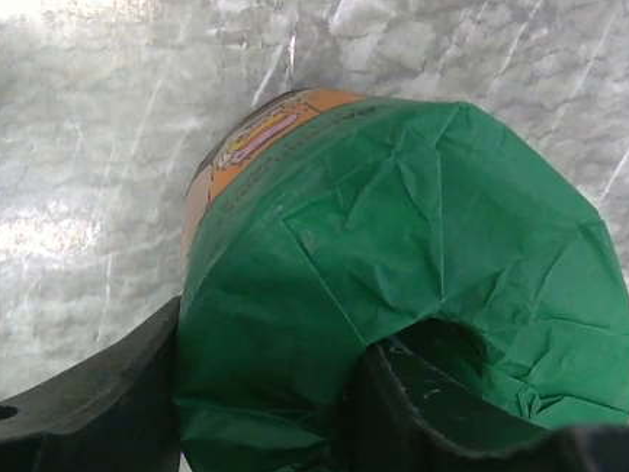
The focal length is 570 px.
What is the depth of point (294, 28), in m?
0.209
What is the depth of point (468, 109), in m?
0.108
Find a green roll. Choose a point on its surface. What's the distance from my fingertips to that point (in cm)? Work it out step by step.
Where the fingertips would meet: pixel (271, 314), depth ≈ 14.9 cm
Green roll: pixel (352, 220), depth ≈ 10.5 cm
Forward = object depth - fingertip depth = 10.5 - 14.9 = -4.4 cm
Right of the fingertips ≈ 1.7 cm
Down from the fingertips ≈ -2.2 cm
Distance = √(forward² + right² + down²) = √((-4.4)² + 1.7² + (-2.2)²) = 5.2 cm
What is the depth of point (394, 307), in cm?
10.8
